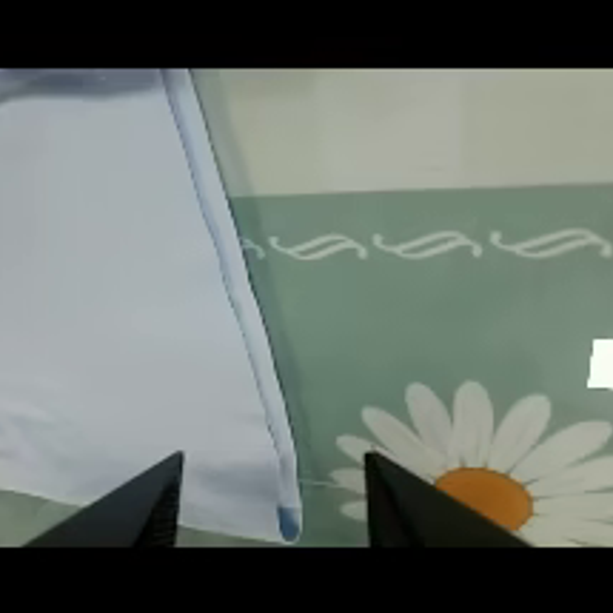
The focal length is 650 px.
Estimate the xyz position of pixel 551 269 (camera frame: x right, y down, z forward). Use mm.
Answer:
(73, -11, 201)

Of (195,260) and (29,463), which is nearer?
(195,260)

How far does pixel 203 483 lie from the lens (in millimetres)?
305

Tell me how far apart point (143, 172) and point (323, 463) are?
0.452 feet

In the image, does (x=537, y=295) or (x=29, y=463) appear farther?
(x=29, y=463)

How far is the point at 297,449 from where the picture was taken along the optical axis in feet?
0.895

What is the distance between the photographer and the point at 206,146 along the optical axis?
20.9 centimetres

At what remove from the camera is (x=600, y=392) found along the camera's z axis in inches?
8.56

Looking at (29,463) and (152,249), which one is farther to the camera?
(29,463)

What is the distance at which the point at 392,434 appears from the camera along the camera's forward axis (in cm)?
25.3

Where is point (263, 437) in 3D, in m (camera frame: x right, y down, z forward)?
(-0.018, 0.056, 0.275)

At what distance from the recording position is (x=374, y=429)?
0.254 meters

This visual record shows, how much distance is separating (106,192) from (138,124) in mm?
30

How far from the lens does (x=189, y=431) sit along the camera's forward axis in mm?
286

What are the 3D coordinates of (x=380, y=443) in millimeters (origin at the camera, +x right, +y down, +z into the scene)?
(29, 54, 258)

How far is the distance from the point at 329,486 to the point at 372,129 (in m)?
0.156

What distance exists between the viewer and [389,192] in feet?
0.662

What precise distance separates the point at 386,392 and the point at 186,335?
0.080 metres

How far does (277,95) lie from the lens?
19.5 cm

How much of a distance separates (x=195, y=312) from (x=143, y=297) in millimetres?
22

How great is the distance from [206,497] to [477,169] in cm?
20.2
